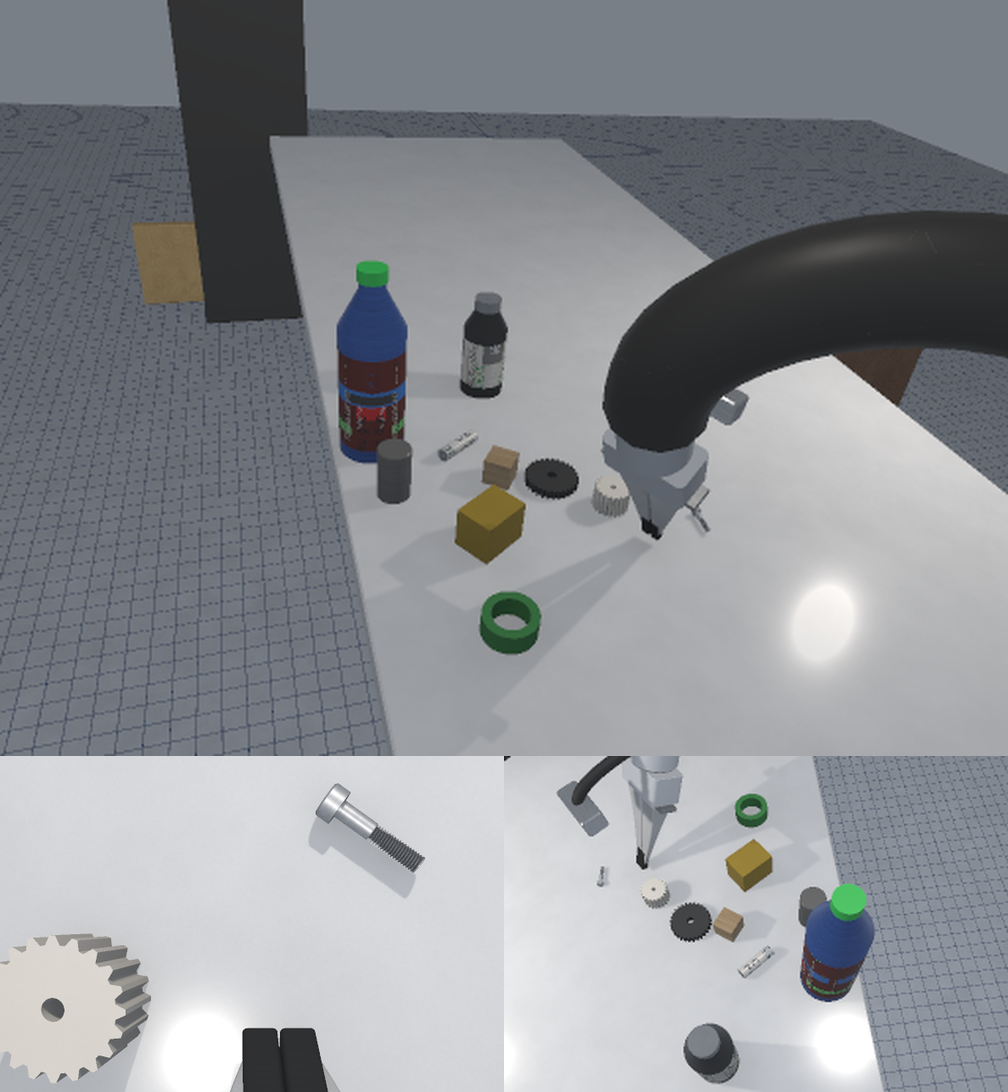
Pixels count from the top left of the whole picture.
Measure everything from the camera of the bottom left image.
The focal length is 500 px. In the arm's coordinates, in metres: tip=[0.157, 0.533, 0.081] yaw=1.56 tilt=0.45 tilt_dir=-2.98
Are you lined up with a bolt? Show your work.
Bolt: at (365, 827)
Where the gripper would land: (278, 1034)
Gap right in the image: about 0.021 m
Gap up in the image: about 0.056 m
Image right, in the arm's axes = (cos(yaw), sin(yaw)) = (cos(1.56), sin(1.56)) = (0.011, 1.000)
Image up, in the arm's axes = (-sin(yaw), cos(yaw)) = (-1.000, 0.011)
Move = gap right * image right + gap up * image up = 0.021 * (0.011, 1.000) + 0.056 * (-1.000, 0.011) = (-0.056, 0.022) m
New position = tip + move = (0.157, 0.533) + (-0.056, 0.022) = (0.101, 0.555) m
Length of the move = sqrt((-0.056)^2 + 0.022^2) = 0.060 m
Lined up (within 0.02 m)? 0.060 >= 0.02, so no
